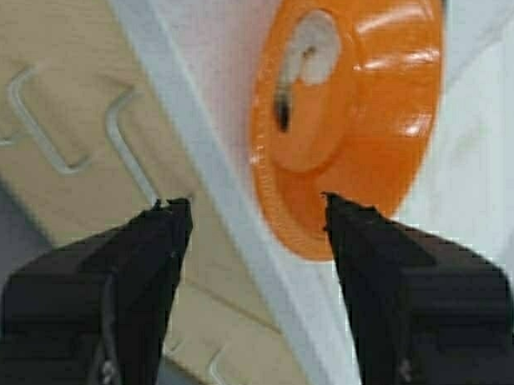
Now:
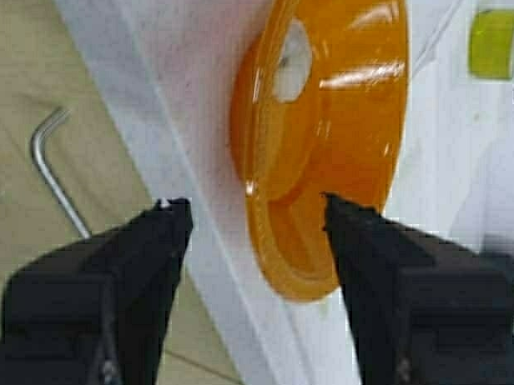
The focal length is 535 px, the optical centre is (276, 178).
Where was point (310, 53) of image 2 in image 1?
[340, 41]
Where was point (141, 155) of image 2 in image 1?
[182, 129]
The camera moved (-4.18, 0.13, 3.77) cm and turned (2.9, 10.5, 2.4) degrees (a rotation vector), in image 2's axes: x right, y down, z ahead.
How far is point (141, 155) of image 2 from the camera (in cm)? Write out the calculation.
Match in image 1: (182, 129)
Lens distortion: small
Without the rotation = (182, 129) rotated by (-2.9, -10.5, -2.4) degrees = (75, 161)
Shift in x = 75 - 141 = -66 px
Pixels from centre = 75 - 276 = -201 px
Depth = (focal length * move right - pixels from centre * move ahead) / shift = (535 * (-4.18) - (-201) * 3.77) / (-66) = (-2236.3 - (-757.77)) / (-66) = -1478.53 / (-66) = 22.4 cm
